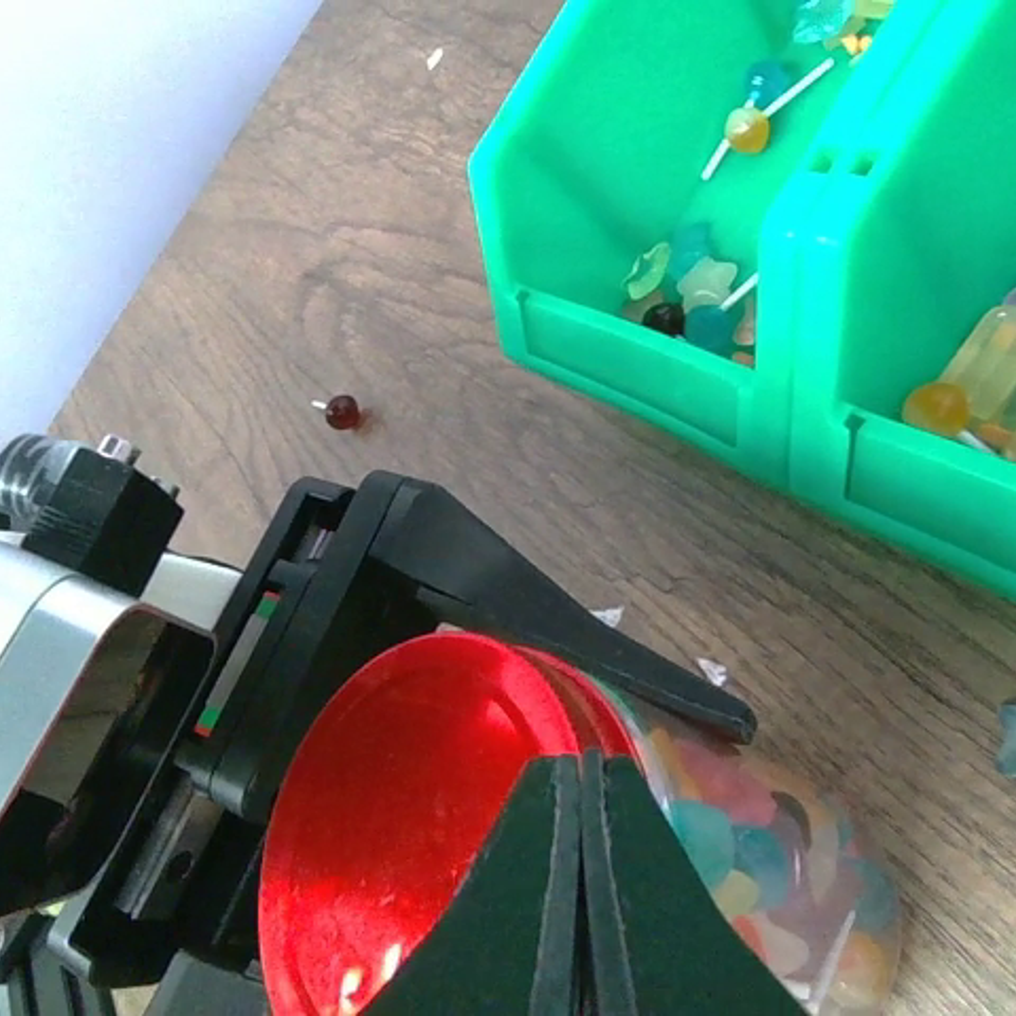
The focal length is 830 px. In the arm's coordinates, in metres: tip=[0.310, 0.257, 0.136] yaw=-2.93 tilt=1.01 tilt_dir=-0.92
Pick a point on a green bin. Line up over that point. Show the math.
Green bin: at (1002, 136)
Where the gripper would land: (780, 835)
Error right in the picture: about 0.060 m
Error up in the picture: about 0.137 m
Picture right, in the arm's axes = (cos(yaw), sin(yaw)) = (cos(-2.93), sin(-2.93)) = (-0.978, -0.210)
Picture up, in the arm's axes = (-sin(yaw), cos(yaw)) = (0.210, -0.978)
Move = error right * picture right + error up * picture up = 0.060 * (-0.978, -0.210) + 0.137 * (0.210, -0.978) = (-0.030, -0.147) m
New position = tip + move = (0.310, 0.257) + (-0.030, -0.147) = (0.280, 0.110) m
Distance to move = sqrt((-0.030)^2 + (-0.147)^2) = 0.150 m
Lined up before the move (within 0.02 m)? 0.150 >= 0.02, so no
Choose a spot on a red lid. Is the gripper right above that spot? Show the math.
Red lid: at (405, 771)
Where the gripper would land: (780, 835)
Error right in the picture: about -0.036 m
Error up in the picture: about 0.007 m
Picture right, in the arm's axes = (cos(yaw), sin(yaw)) = (cos(-2.93), sin(-2.93)) = (-0.978, -0.210)
Picture up, in the arm's axes = (-sin(yaw), cos(yaw)) = (0.210, -0.978)
Move = error right * picture right + error up * picture up = -0.036 * (-0.978, -0.210) + 0.007 * (0.210, -0.978) = (0.037, 0.001) m
New position = tip + move = (0.310, 0.257) + (0.037, 0.001) = (0.347, 0.258) m
Distance to move = sqrt(0.037^2 + 0.001^2) = 0.037 m
Lined up (within 0.02 m)? 0.037 >= 0.02, so no
